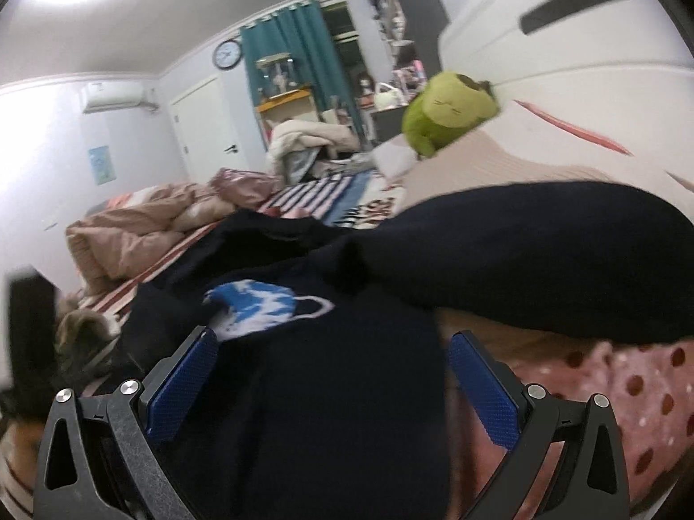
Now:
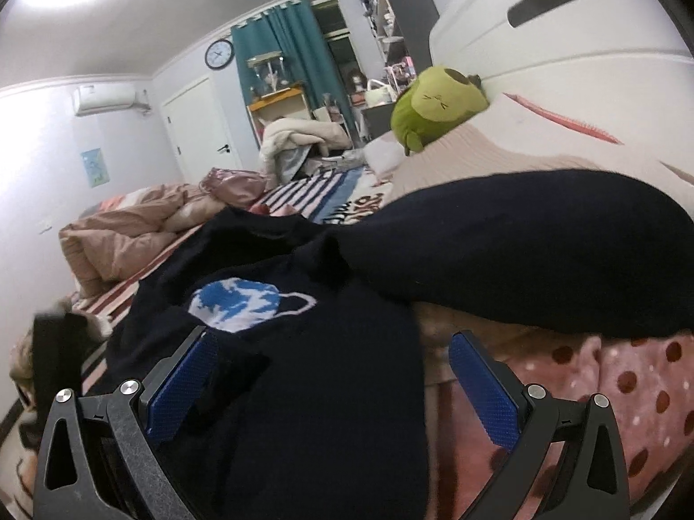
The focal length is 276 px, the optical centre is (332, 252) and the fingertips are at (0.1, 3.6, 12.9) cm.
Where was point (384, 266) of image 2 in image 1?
[406, 272]
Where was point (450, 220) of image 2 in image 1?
[471, 228]
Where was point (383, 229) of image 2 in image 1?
[399, 235]
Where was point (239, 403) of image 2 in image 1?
[246, 403]
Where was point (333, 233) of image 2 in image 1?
[354, 238]
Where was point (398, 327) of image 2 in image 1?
[416, 331]
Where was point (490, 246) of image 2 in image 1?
[510, 254]
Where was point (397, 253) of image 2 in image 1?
[419, 259]
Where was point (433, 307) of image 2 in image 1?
[454, 313]
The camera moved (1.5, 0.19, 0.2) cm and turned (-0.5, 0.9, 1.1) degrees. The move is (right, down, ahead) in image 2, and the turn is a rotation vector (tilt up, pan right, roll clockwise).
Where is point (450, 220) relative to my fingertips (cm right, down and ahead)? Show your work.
Same point in image 1: (471, 228)
Lens distortion: too large to triangulate
Estimated depth ≈ 19.9 cm
Right of the camera ≈ 9.2 cm
Down from the camera ≈ -2.5 cm
From the fingertips = (right, down, depth) − fingertips = (9.2, -2.5, 19.9) − (0.1, 3.6, 12.9) = (9.1, -6.1, 7.0) cm
If I closed now, would that point be between the fingertips? no
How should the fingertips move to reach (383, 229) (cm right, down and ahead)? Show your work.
Same point in image 1: (399, 235)
Lens distortion: too large to triangulate
Estimated depth ≈ 23.0 cm
Right of the camera = (x − centre x) × depth / focal length = (383 − 332) × 23.0 / 276 = 4.2 cm
Down from the camera = (y − centre y) × depth / focal length = (229 − 252) × 23.0 / 276 = -1.9 cm
From the fingertips = (right, down, depth) − fingertips = (4.2, -1.9, 23.0) − (0.1, 3.6, 12.9) = (4.1, -5.5, 10.1) cm
If I closed now, would that point be between the fingertips? no
